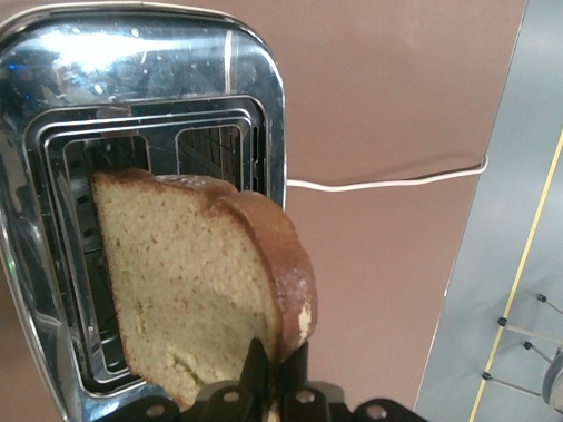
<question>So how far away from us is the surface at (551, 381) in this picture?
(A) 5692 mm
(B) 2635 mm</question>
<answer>B</answer>
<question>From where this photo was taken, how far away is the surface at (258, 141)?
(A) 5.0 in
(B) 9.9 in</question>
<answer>B</answer>
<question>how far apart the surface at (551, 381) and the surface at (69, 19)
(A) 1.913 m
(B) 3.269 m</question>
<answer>B</answer>
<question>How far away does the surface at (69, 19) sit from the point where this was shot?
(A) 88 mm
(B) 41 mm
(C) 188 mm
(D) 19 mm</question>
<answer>C</answer>
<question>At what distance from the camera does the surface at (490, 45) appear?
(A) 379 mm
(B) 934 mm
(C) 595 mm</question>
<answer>C</answer>
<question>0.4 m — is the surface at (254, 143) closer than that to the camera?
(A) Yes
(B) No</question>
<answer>A</answer>
